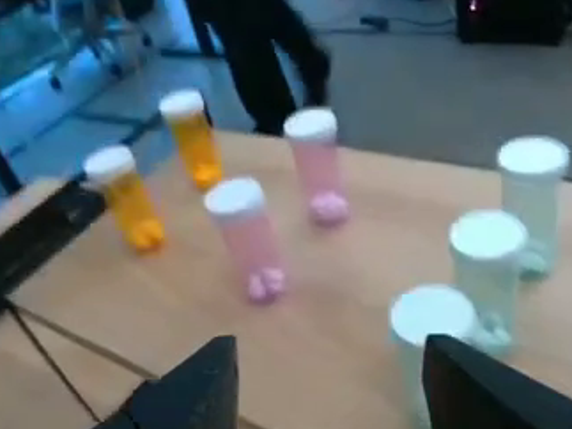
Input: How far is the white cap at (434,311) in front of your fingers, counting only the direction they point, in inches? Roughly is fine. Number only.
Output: 3
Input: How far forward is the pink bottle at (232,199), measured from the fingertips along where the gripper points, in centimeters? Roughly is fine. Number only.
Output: 15
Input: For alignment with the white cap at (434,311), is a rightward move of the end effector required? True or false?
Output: True.
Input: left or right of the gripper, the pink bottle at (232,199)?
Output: left
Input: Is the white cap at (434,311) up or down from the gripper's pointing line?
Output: down
